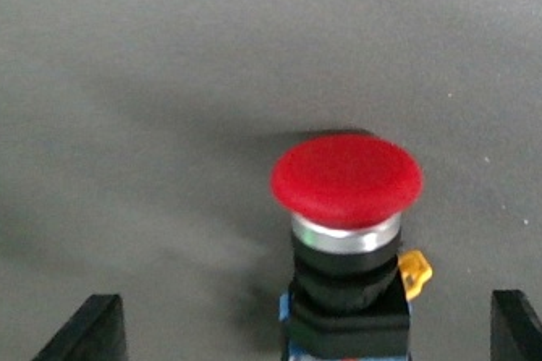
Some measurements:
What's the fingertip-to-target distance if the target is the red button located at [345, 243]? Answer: roughly 1.2 in
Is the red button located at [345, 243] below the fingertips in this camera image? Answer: no
